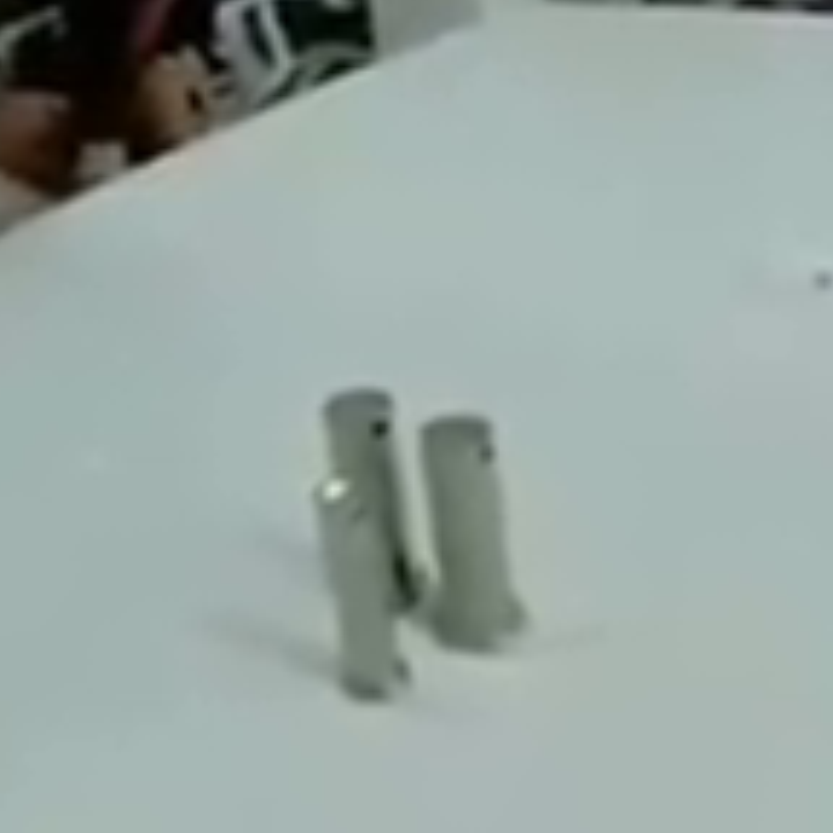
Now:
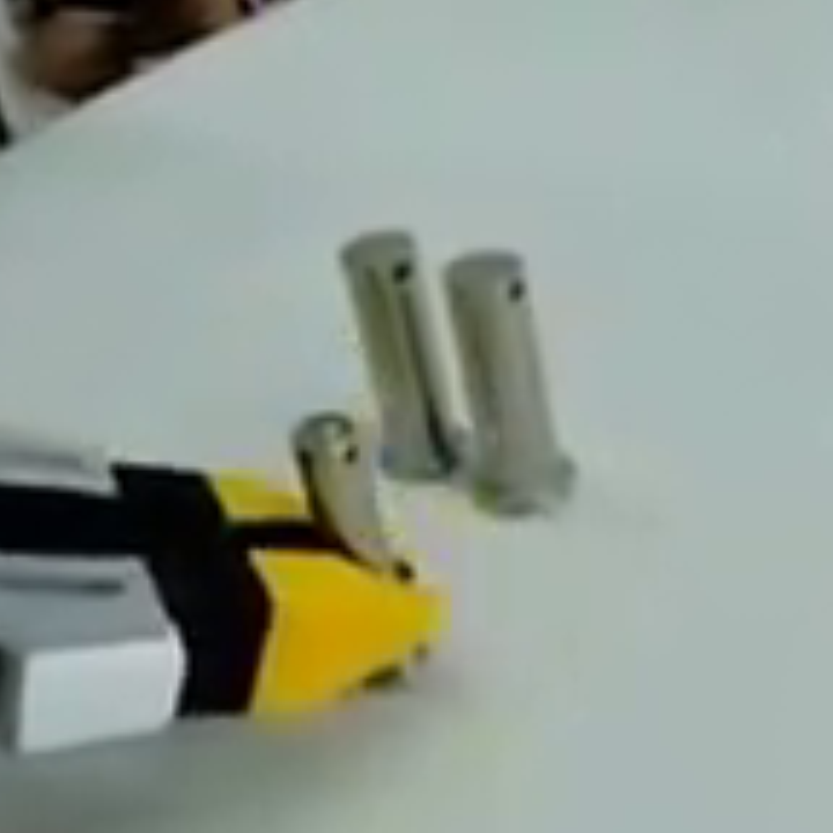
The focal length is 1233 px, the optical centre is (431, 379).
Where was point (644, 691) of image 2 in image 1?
[586, 814]
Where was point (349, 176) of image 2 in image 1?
[308, 305]
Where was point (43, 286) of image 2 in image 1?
[19, 395]
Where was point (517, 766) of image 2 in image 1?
out of view
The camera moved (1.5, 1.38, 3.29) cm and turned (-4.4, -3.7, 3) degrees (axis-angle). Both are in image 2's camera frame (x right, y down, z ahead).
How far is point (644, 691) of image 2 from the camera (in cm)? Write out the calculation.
Same point in image 1: (586, 814)
Lens distortion: too large to triangulate
Depth ≈ 25.1 cm
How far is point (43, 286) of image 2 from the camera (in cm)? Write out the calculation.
Same point in image 1: (19, 395)
Lens distortion: too large to triangulate
Depth ≈ 50.0 cm
